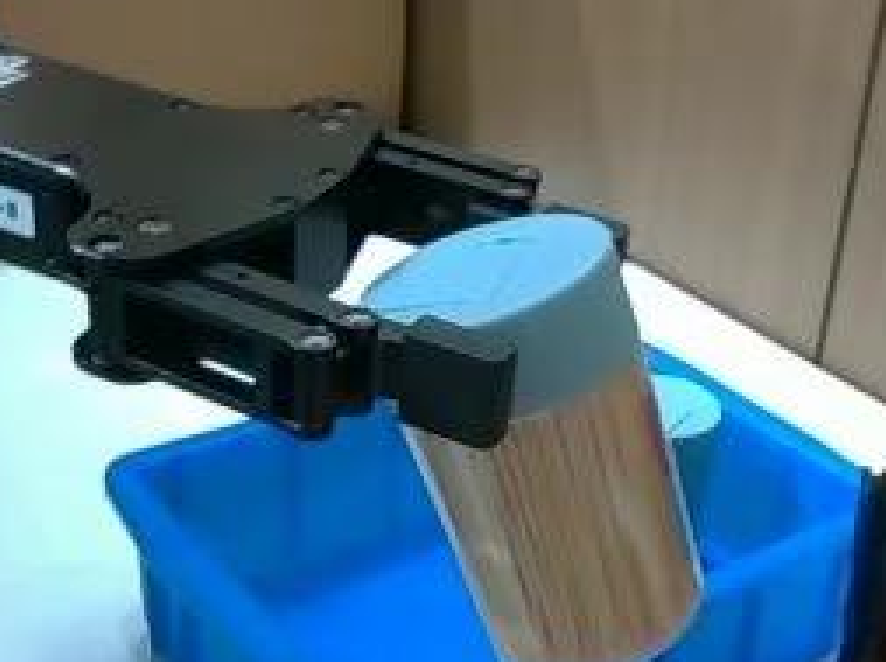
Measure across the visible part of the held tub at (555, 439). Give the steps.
Actual size ≈ 4.5 cm
Opposite edges: (433, 486), (661, 415)
Size in pixels = √((661 - 433)² + (486 - 415)²) = 239 px
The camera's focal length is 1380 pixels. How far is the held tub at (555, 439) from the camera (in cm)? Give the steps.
Distance = focal length × actual size / size in pixels = 1380 × 4.5 / 239 = 26.0 cm
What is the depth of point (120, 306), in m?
0.234
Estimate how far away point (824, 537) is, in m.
0.494
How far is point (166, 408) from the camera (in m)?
0.658
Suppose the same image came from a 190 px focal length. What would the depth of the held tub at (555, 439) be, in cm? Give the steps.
Distance = focal length × actual size / size in pixels = 190 × 4.5 / 239 = 3.6 cm
